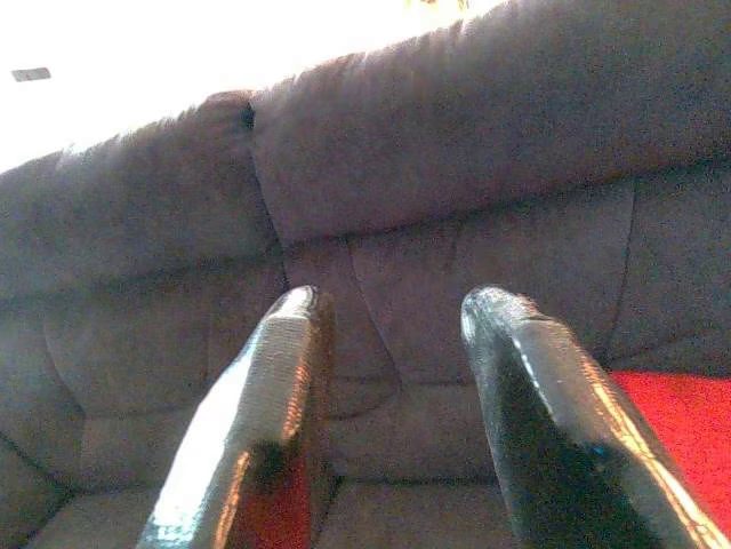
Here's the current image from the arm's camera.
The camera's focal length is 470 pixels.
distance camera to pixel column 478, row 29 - 43.4 centimeters
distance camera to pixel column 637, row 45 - 39.4 centimeters
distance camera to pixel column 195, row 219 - 56.6 centimeters
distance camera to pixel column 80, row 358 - 66.8 centimeters
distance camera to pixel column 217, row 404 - 6.1 centimeters
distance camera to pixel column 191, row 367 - 62.1 centimeters
